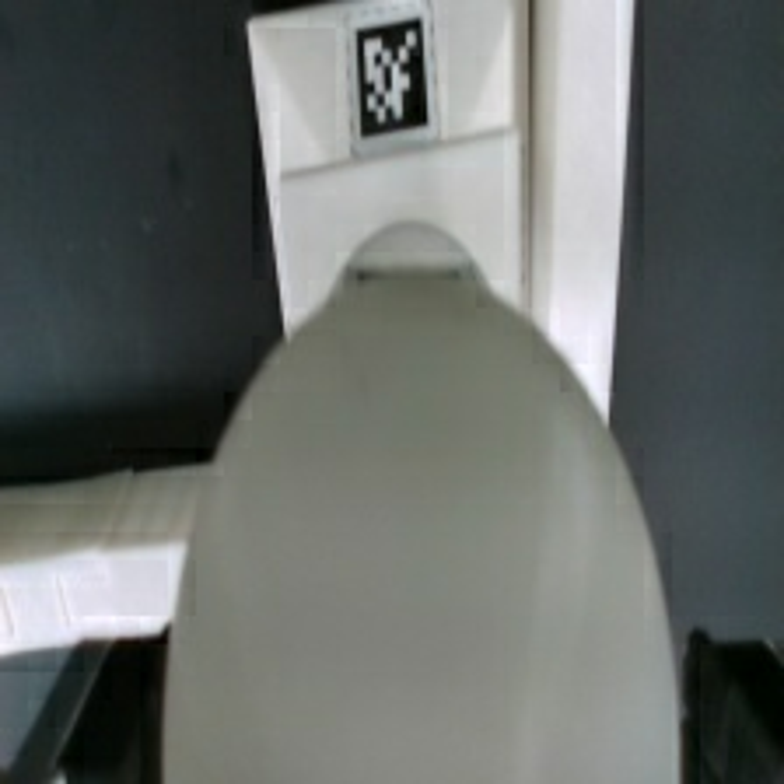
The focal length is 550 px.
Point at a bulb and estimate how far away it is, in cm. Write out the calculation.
Location: (435, 526)
Endpoints: (201, 504), (638, 504)
Apparent size = 638 - 201 = 437 px
Real size ≈ 5.4 cm
Depth = focal length × real size / apparent size = 550 × 5.4 / 437 = 6.8 cm
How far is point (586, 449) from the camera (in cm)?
6.8
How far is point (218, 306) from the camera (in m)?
0.199
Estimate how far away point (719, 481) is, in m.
0.226
